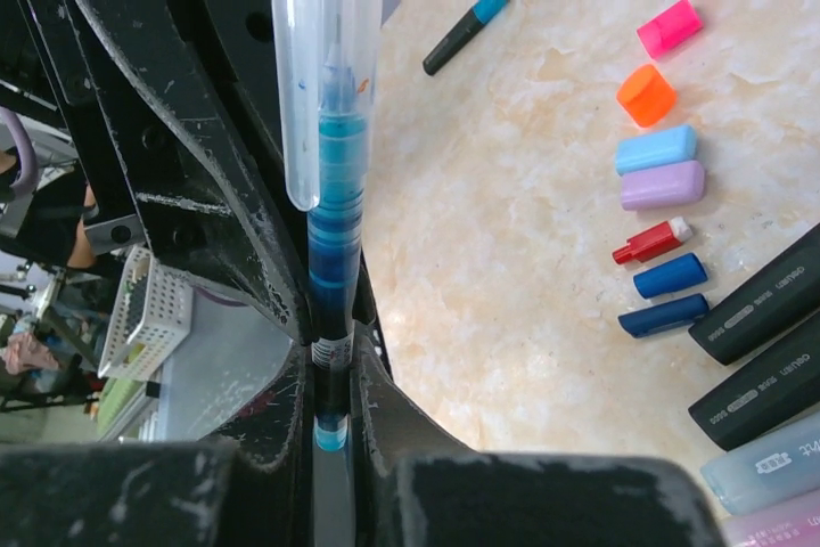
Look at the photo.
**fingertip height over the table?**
19.9 cm.

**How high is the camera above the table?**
28.6 cm.

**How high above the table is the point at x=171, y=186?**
25.5 cm.

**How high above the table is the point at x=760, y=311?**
1.5 cm.

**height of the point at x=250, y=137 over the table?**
25.1 cm.

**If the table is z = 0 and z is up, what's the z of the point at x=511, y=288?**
0.0 cm.

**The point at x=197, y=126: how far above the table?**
26.2 cm.

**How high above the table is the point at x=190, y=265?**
24.2 cm.

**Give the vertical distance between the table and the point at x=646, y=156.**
1.9 cm.

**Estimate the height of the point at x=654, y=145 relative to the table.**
2.0 cm.

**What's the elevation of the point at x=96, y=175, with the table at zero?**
27.2 cm.

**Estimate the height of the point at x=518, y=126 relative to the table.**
0.0 cm.

